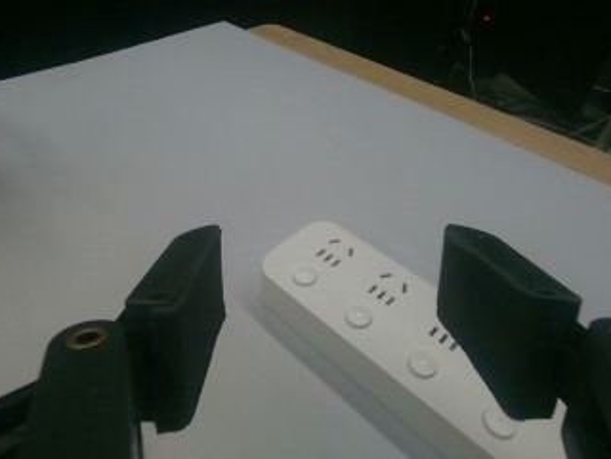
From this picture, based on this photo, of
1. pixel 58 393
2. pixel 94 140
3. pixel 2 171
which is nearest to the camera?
pixel 58 393

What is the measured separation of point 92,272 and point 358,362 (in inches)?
7.51

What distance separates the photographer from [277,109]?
0.463m

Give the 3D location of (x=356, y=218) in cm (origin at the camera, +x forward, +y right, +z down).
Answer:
(34.0, 4.1, -0.8)

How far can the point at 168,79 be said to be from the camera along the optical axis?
1.662 ft

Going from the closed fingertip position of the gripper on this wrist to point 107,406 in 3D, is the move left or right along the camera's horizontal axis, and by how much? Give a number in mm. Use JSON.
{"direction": "left", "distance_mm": 29}

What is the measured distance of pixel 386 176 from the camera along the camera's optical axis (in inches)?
15.12

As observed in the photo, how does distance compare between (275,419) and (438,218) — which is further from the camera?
(438,218)

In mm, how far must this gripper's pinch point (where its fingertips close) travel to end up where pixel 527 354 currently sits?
55

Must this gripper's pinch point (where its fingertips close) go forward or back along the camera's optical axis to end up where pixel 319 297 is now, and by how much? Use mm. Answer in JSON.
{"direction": "forward", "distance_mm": 130}

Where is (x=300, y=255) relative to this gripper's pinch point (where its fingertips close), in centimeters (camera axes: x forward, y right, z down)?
(15.2, -0.7, 1.0)

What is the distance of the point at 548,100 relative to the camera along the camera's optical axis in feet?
6.035

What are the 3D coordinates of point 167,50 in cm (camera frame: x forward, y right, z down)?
(57.1, -19.4, -25.0)

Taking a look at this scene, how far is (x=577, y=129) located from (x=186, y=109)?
6.054 feet

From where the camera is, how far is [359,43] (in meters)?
1.811

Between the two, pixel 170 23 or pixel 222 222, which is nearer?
pixel 222 222

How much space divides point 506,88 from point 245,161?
6.514ft

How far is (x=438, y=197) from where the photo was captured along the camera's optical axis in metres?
0.366

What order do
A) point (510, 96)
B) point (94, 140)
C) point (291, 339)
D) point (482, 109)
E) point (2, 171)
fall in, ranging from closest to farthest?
1. point (291, 339)
2. point (2, 171)
3. point (94, 140)
4. point (482, 109)
5. point (510, 96)

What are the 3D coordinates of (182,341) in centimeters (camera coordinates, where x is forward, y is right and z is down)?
(6.7, -2.0, 1.8)

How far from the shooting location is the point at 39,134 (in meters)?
0.402

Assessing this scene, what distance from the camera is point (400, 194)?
36.6cm

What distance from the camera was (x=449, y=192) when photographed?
373 millimetres

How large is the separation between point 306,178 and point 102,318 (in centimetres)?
20.3

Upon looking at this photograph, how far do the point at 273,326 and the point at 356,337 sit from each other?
61 millimetres

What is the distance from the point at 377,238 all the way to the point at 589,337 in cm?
25.9

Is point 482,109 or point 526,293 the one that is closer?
point 526,293
